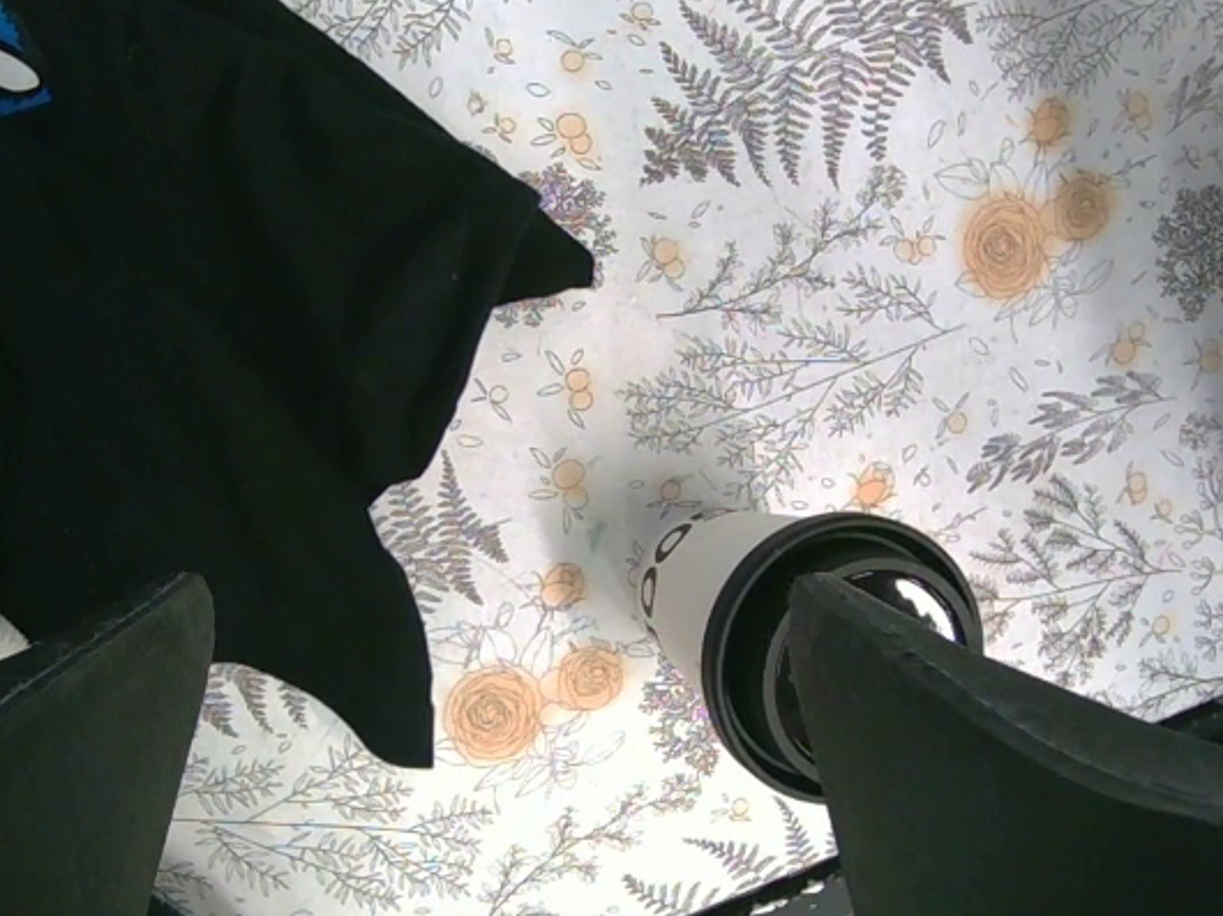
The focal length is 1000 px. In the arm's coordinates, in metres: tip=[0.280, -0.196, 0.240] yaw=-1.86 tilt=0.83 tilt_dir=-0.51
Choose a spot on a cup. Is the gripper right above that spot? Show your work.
Cup: pixel (728, 561)
Where the gripper would land: (378, 471)
Error right in the image ~ 0.098 m
Error up in the image ~ -0.024 m
Image right, in the arm's axes = (cos(yaw), sin(yaw)) = (cos(-1.86), sin(-1.86)) = (-0.285, -0.958)
Image up, in the arm's axes = (-sin(yaw), cos(yaw)) = (0.958, -0.285)
Move = error right * image right + error up * image up = 0.098 * (-0.285, -0.958) + (-0.024) * (0.958, -0.285) = (-0.051, -0.087) m
Goal = tip + move = (0.280, -0.196) + (-0.051, -0.087) = (0.229, -0.283) m
Distance to move = sqrt((-0.051)**2 + (-0.087)**2) = 0.101 m
Lined up (within 0.02 m)? 0.101 >= 0.02, so no
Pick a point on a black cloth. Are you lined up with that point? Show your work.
Black cloth: pixel (218, 241)
Where the gripper would land: (378, 471)
Error right in the image ~ -0.052 m
Error up in the image ~ 0.076 m
Image right, in the arm's axes = (cos(yaw), sin(yaw)) = (cos(-1.86), sin(-1.86)) = (-0.285, -0.958)
Image up, in the arm's axes = (-sin(yaw), cos(yaw)) = (0.958, -0.285)
Move = error right * image right + error up * image up = -0.052 * (-0.285, -0.958) + 0.076 * (0.958, -0.285) = (0.088, 0.028) m
Goal = tip + move = (0.280, -0.196) + (0.088, 0.028) = (0.368, -0.168) m
Distance to move = sqrt(0.088**2 + 0.028**2) = 0.092 m
Lined up (within 0.02 m)? 0.092 >= 0.02, so no
